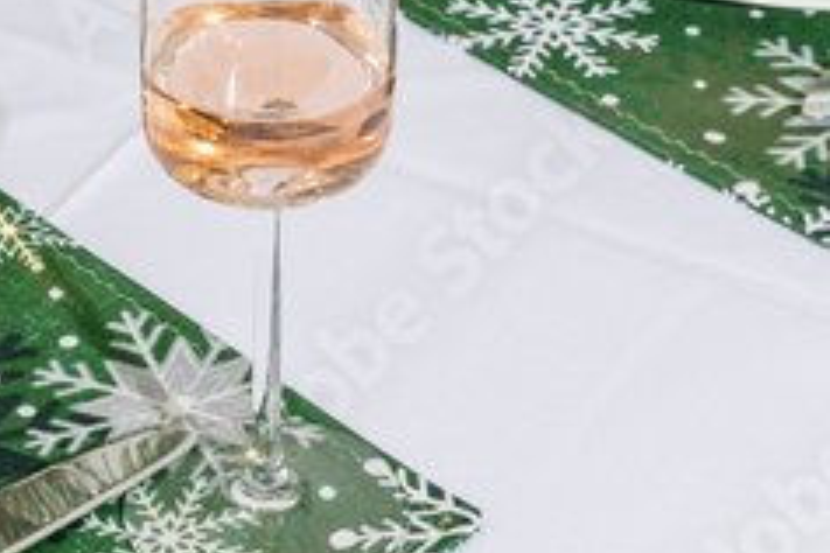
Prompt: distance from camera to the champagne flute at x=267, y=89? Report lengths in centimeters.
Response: 86.4 centimeters

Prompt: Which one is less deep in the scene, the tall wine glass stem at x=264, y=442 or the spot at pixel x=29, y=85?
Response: The tall wine glass stem at x=264, y=442

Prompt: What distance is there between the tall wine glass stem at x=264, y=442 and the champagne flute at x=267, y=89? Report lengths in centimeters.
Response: 10.9 centimeters

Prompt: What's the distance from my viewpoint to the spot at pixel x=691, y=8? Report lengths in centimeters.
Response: 109.6 centimeters

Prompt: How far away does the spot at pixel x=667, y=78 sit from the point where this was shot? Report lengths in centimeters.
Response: 106.7 centimeters

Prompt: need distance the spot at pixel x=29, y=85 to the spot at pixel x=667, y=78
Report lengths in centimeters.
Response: 18.2 centimeters

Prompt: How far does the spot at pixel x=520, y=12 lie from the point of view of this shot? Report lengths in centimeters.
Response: 110.1 centimeters

